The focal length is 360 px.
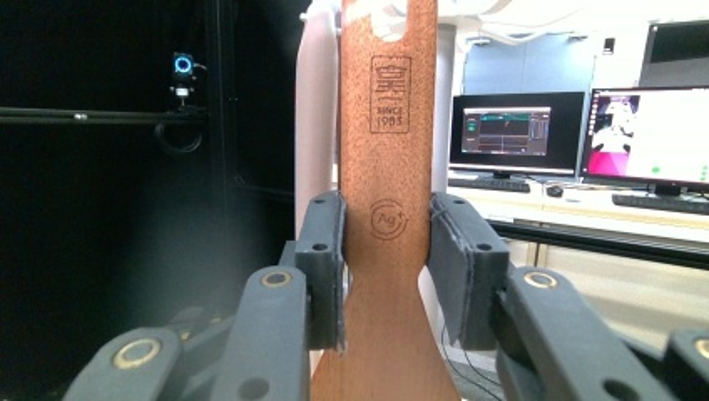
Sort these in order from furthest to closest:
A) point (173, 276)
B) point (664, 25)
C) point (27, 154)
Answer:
1. point (664, 25)
2. point (173, 276)
3. point (27, 154)

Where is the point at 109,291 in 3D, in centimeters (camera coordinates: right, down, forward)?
(-82.9, 31.0, 122.8)

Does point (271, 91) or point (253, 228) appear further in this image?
point (253, 228)

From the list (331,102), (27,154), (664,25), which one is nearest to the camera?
(331,102)

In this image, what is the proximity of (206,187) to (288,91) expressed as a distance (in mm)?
532

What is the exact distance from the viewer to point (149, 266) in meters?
1.34

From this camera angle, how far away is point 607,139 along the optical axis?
139.5cm

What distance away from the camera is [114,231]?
1.22 meters

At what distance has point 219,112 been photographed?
137.3 centimetres

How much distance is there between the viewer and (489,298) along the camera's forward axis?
7.6 centimetres

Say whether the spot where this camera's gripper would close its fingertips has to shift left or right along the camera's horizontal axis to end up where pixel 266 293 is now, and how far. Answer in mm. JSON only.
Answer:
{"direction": "left", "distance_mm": 25}

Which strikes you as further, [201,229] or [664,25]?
[664,25]

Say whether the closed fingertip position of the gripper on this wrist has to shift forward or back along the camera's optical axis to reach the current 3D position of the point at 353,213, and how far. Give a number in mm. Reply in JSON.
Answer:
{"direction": "back", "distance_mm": 19}

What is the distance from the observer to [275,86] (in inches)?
52.02

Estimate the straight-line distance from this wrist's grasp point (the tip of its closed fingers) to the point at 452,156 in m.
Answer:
1.68

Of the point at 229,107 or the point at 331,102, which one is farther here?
the point at 229,107

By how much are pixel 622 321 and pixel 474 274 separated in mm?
1513

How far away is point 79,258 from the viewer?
113.2 centimetres

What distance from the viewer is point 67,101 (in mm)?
1036

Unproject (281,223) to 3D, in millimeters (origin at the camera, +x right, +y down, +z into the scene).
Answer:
(-275, 87, 1410)

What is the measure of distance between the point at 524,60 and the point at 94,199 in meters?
3.82

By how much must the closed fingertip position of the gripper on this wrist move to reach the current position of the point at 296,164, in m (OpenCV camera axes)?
(-0.033, -0.024, 0.046)

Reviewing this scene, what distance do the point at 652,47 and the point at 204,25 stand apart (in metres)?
4.13

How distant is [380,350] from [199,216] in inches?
60.49

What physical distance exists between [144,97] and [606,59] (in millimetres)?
3938

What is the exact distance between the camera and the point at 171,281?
142.7 centimetres

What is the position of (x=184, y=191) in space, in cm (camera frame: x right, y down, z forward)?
(-66.0, -3.7, 142.2)
